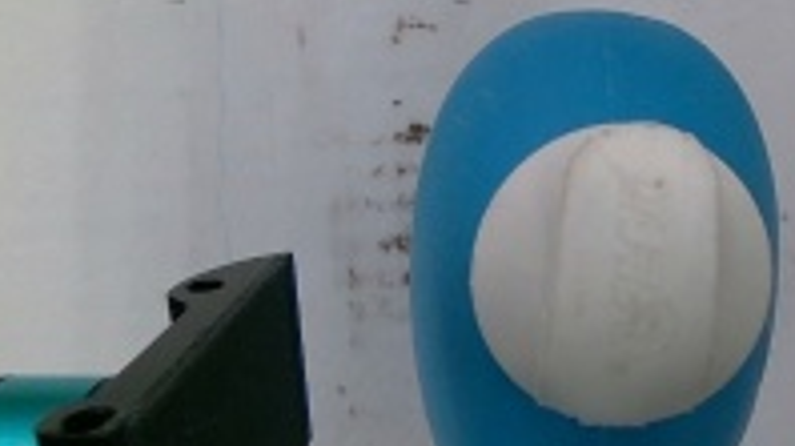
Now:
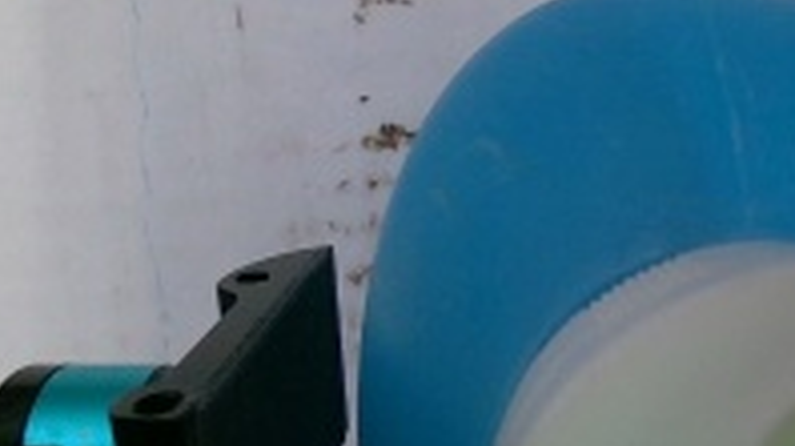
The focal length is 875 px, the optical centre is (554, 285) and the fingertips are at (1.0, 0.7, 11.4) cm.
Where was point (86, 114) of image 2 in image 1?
[178, 109]
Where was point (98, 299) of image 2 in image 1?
[179, 256]
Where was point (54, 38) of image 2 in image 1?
[156, 49]
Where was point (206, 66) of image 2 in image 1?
[274, 74]
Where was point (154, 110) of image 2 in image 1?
[231, 107]
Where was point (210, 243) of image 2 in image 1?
[271, 213]
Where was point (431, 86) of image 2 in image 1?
[443, 92]
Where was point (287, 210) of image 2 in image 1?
[332, 190]
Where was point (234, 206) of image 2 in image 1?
[291, 185]
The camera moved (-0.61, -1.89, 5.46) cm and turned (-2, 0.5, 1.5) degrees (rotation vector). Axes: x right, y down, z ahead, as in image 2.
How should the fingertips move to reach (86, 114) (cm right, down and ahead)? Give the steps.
Same point in image 1: (178, 109)
Lens distortion: small
With the camera's turn undone = (178, 109) rotated by (2, -0.5, -1.5) degrees = (161, 86)
Shift in x = 161 - 86 = 75 px
Pixels from centre = 161 - 554 = -393 px
Depth = (focal length · move right - pixels from centre · move ahead) / shift = (875 · (-0.61) - (-393) · 5.46) / 75 = (-533.75 - (-2145.78)) / 75 = 1612.03 / 75 = 21.5 cm
Right of the camera ≈ -11.6 cm
Down from the camera ≈ -4.3 cm
From the fingertips = (right, down, depth) - fingertips = (-11.6, -4.3, 21.5) - (1.0, 0.7, 11.4) = (-12.6, -5.0, 10.1) cm
Would the fingertips close on that exact spot? no
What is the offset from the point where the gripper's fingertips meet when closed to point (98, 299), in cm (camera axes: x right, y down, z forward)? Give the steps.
Same point in image 1: (179, 256)
Lens distortion: small
With the camera's turn undone = (179, 256) rotated by (2, -0.5, -1.5) degrees = (168, 235)
Shift in x = 168 - 98 = 70 px
Pixels from centre = 168 - 554 = -386 px
Depth = (focal length · move right - pixels from centre · move ahead) / shift = (875 · (-0.61) - (-386) · 5.46) / 70 = (-533.75 - (-2107.56)) / 70 = 1573.81 / 70 = 22.5 cm
Right of the camera = (x - centre x) · depth / focal length = (98 - 554) · 22.5 / 875 = -11.7 cm
Down from the camera = (y - centre y) · depth / focal length = (299 - 285) · 22.5 / 875 = 0.4 cm
From the fingertips = (right, down, depth) - fingertips = (-11.7, 0.4, 22.5) - (1.0, 0.7, 11.4) = (-12.7, -0.3, 11.1) cm
Would the fingertips close on that exact spot? no
